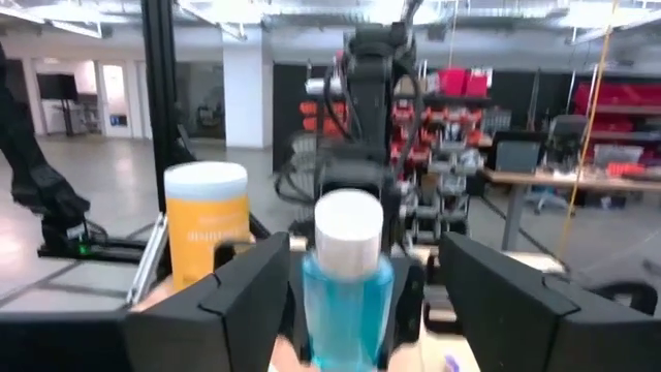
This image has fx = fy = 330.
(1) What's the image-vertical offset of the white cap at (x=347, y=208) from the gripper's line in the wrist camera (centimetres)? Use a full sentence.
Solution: The vertical component of the white cap at (x=347, y=208)'s offset from the gripper axis, in the wrist image, is 1.2 cm up.
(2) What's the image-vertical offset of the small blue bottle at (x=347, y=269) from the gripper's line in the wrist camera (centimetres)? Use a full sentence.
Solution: The vertical component of the small blue bottle at (x=347, y=269)'s offset from the gripper axis, in the wrist image, is 0.6 cm down.
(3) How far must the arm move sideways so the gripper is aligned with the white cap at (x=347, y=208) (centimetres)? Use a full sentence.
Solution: Seen from the wrist camera, the white cap at (x=347, y=208) is offset from the fingertips by 0.6 cm to the left.
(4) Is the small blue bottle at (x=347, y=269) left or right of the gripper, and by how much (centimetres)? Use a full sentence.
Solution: With respect to the gripper tips, the lateral displacement of the small blue bottle at (x=347, y=269) is 0.6 cm to the left.
